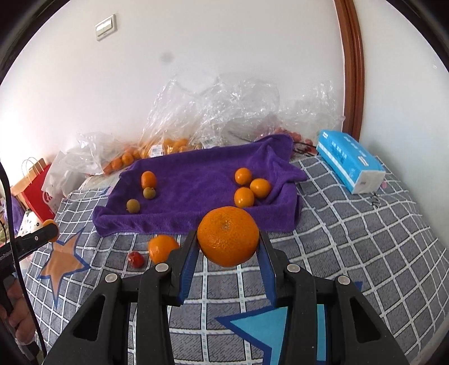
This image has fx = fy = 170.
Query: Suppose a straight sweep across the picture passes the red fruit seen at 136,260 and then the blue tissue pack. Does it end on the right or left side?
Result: right
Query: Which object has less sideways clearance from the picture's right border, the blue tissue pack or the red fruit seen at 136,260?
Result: the blue tissue pack
